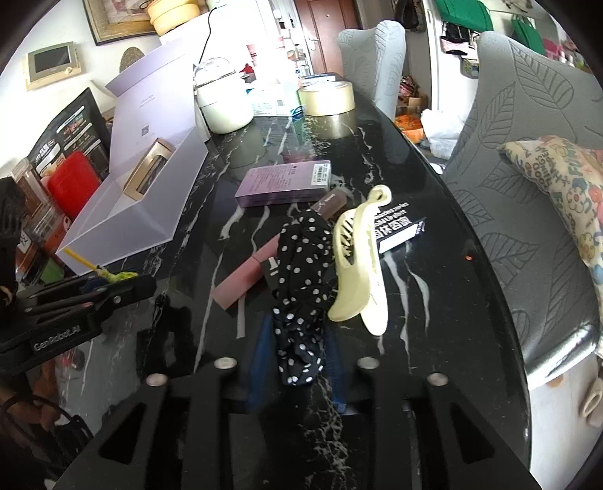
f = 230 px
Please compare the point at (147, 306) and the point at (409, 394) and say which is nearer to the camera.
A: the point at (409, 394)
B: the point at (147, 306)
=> A
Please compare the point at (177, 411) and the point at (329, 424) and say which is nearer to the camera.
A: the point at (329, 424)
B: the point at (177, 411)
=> B
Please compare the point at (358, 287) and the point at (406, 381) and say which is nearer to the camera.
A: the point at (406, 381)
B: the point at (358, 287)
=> A
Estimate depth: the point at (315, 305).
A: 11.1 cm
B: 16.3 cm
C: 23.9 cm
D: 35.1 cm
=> A
